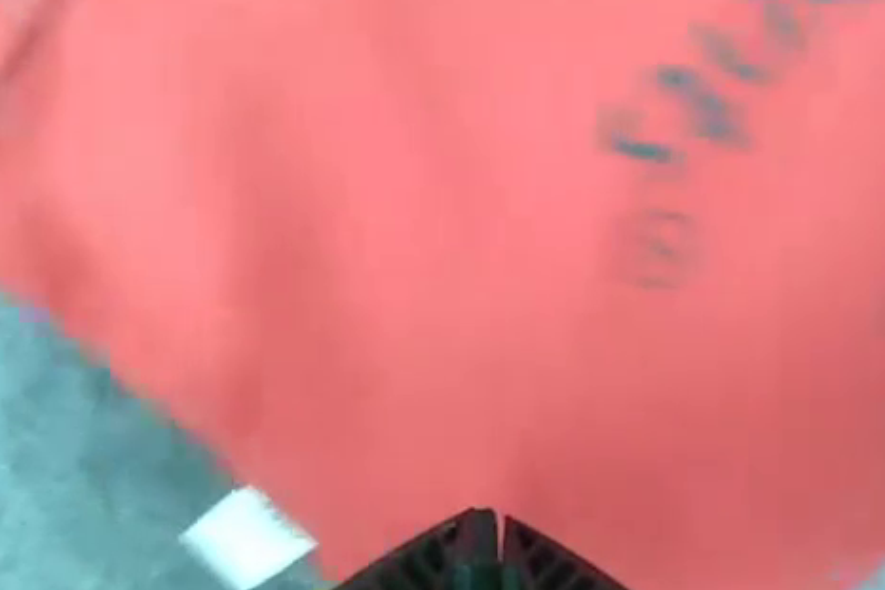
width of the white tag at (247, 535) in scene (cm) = 1.8
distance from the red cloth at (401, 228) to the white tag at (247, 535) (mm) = 67
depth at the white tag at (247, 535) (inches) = 6.5
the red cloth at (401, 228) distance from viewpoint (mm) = 145
